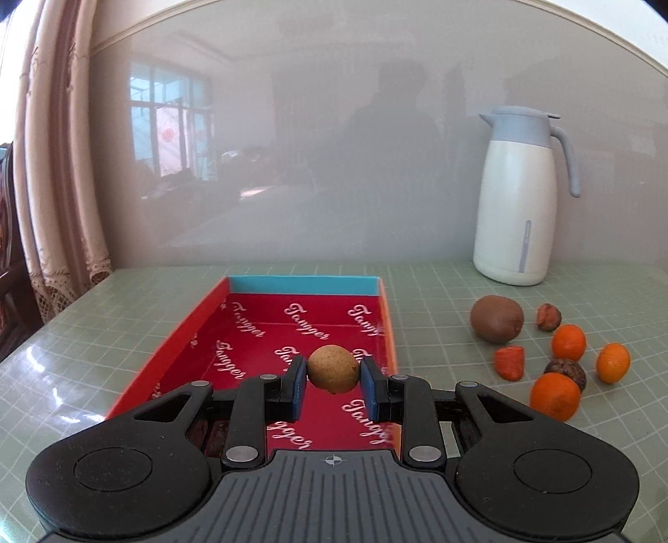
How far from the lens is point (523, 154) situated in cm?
33.8

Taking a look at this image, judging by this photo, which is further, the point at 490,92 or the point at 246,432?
the point at 490,92

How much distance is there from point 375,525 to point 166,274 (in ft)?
1.765

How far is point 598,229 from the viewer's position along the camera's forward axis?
46.1cm

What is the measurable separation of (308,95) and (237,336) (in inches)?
15.16

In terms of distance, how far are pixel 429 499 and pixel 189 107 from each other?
1.988 feet

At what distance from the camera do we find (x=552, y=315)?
28.2cm

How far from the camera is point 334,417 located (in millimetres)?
215

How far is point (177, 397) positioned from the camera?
0.083 meters

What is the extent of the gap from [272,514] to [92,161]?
749 mm

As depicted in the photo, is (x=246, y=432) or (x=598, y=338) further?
(x=598, y=338)

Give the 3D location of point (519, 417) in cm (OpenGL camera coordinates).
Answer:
(5.3, -3.7, -7.3)

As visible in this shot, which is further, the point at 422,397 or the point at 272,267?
the point at 272,267

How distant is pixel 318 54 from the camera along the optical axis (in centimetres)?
40.2

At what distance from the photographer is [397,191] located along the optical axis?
0.485 metres

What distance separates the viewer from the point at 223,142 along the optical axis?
0.470 meters

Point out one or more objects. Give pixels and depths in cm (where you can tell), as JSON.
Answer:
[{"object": "dark wrinkly fruit", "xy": [566, 370]}, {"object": "red box", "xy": [267, 334], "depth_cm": 31.5}, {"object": "orange-red chunk", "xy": [509, 361], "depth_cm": 23.6}, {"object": "white jug", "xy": [518, 201], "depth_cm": 36.0}, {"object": "little reddish-brown fruit", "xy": [548, 317], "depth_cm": 28.5}, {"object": "small round tan fruit", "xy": [333, 368], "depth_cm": 12.8}]

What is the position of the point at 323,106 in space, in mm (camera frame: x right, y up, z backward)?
(-17, 291, -439)
